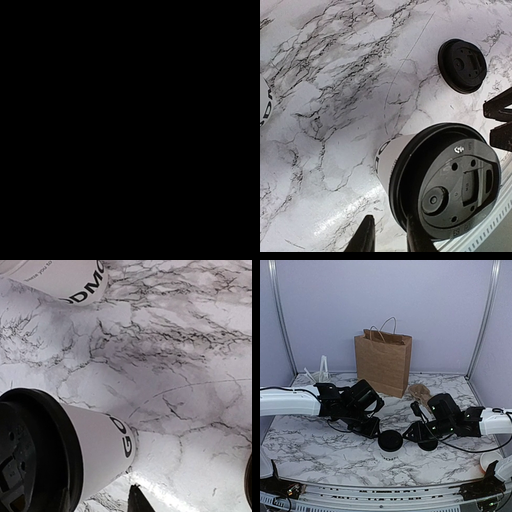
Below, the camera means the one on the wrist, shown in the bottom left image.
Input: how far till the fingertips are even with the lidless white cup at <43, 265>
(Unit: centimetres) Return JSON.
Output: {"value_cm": 13.4}
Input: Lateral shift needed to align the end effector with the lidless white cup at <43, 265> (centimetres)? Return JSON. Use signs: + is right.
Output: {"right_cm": -4.6}
